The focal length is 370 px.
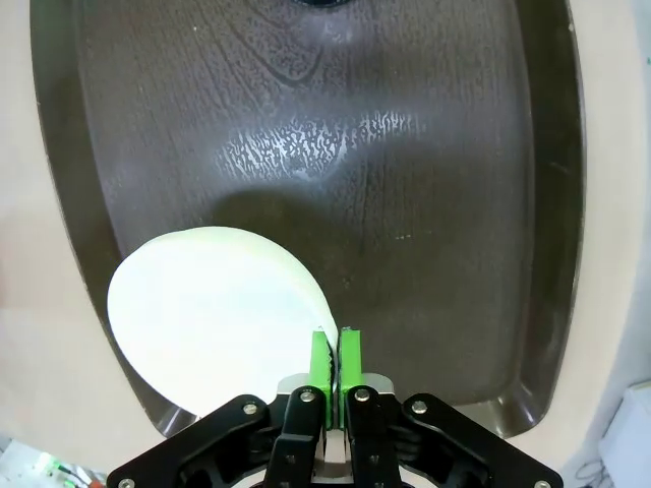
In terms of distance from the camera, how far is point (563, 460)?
0.861ft

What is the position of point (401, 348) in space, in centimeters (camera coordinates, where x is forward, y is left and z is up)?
(22.0, -4.4, -5.9)

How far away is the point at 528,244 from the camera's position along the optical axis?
0.613 ft

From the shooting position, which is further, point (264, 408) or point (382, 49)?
point (382, 49)

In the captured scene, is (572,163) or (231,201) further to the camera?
(231,201)

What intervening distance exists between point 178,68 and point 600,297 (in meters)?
0.288

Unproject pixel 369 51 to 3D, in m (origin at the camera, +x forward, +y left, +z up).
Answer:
(0.158, -0.019, 0.096)

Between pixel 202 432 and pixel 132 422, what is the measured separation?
0.283 meters

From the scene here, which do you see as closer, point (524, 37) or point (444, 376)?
point (524, 37)

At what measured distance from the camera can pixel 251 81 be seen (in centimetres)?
16.8

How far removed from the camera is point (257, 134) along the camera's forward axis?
178mm

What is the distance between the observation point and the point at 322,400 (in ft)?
0.327

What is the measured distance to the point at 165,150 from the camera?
0.607 feet

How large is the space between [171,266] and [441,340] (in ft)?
0.523

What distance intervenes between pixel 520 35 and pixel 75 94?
25.2 centimetres

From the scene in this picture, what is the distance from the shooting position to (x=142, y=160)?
0.188m

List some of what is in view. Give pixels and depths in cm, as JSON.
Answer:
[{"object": "white bowl", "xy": [204, 304], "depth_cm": 15.4}]

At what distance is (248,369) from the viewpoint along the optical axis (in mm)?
167
